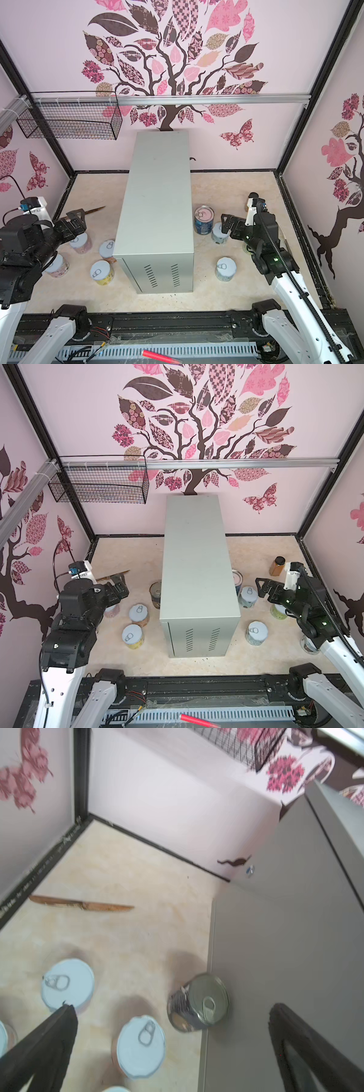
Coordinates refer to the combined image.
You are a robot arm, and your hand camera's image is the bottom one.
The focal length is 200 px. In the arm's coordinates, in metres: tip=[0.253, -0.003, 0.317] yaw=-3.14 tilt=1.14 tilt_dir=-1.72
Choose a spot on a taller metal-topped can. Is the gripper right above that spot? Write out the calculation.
Taller metal-topped can: pixel (201, 1003)
Where the gripper would land: (106, 1054)
Error right in the picture ≈ 0.128 m
Error up in the picture ≈ 0.059 m
Picture right, in the arm's axes = (cos(yaw), sin(yaw)) = (cos(-3.14), sin(-3.14)) = (-1.000, -0.002)
Picture up, in the arm's axes = (-sin(yaw), cos(yaw)) = (0.002, -1.000)
Move = error right * picture right + error up * picture up = 0.128 * (-1.000, -0.002) + 0.059 * (0.002, -1.000) = (-0.128, -0.059) m
Goal = tip + move = (0.253, -0.003) + (-0.128, -0.059) = (0.125, -0.062) m
Distance to move = sqrt((-0.128)^2 + (-0.059)^2) = 0.141 m
Lined up (within 0.02 m)? 0.141 >= 0.02, so no
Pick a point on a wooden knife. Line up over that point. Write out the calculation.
Wooden knife: pixel (81, 906)
Where the gripper would land: (106, 1054)
Error right in the picture ≈ -0.099 m
Error up in the picture ≈ 0.251 m
Picture right, in the arm's axes = (cos(yaw), sin(yaw)) = (cos(-3.14), sin(-3.14)) = (-1.000, -0.002)
Picture up, in the arm's axes = (-sin(yaw), cos(yaw)) = (0.002, -1.000)
Move = error right * picture right + error up * picture up = -0.099 * (-1.000, -0.002) + 0.251 * (0.002, -1.000) = (0.100, -0.251) m
Goal = tip + move = (0.253, -0.003) + (0.100, -0.251) = (0.353, -0.254) m
Distance to move = sqrt(0.100^2 + (-0.251)^2) = 0.270 m
Already lined up (within 0.02 m)? 0.270 >= 0.02, so no
